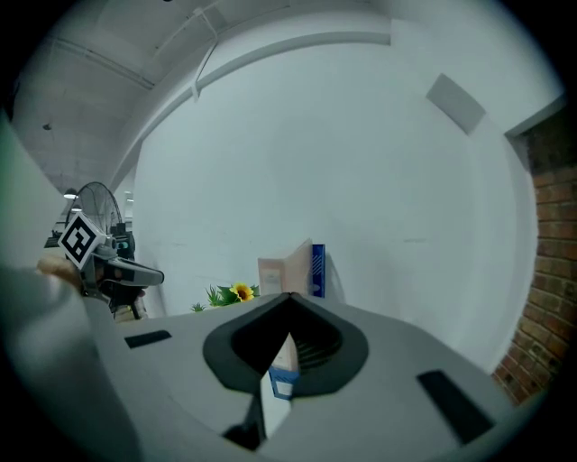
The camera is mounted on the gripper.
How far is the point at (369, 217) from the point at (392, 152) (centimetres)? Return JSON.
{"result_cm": 22}
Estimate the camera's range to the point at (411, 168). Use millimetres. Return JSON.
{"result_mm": 316}
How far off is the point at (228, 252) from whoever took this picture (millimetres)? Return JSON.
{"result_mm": 517}
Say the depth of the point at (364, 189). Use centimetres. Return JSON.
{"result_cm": 37}
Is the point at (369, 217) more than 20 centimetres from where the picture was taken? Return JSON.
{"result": true}
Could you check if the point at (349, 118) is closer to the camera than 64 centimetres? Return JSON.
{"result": true}
